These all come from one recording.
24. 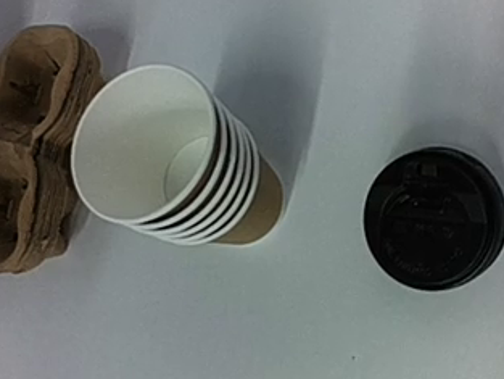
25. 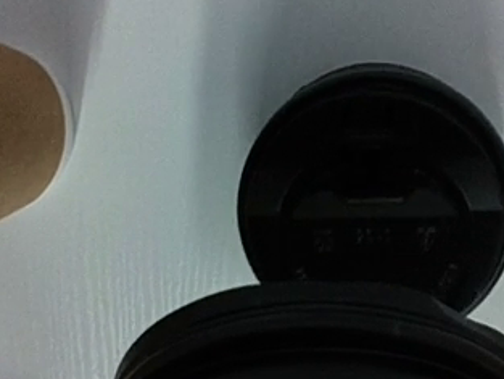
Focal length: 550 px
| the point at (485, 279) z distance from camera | 15.4 centimeters. |
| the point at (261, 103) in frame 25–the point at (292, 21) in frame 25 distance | 3.3 centimeters. |
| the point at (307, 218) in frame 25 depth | 16.3 centimeters. |
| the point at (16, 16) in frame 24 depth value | 61.1 centimeters. |
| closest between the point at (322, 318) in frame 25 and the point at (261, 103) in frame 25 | The point at (322, 318) in frame 25. |
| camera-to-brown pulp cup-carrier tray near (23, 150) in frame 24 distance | 44.2 centimeters. |
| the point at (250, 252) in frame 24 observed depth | 42.1 centimeters. |
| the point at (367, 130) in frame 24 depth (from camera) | 40.7 centimeters. |
